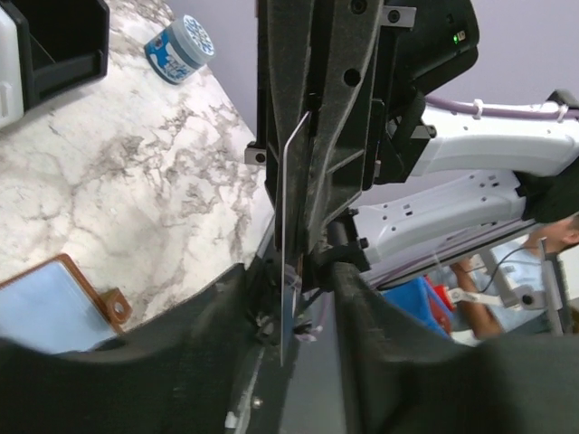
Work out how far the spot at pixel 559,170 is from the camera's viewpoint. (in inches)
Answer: 15.4 in
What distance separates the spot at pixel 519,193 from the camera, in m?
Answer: 0.430 m
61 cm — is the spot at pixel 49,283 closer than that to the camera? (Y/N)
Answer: Y
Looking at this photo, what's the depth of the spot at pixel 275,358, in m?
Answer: 0.484 m
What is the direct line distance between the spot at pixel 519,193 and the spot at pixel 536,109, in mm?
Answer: 99 mm
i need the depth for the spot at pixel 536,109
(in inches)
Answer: 14.7 in
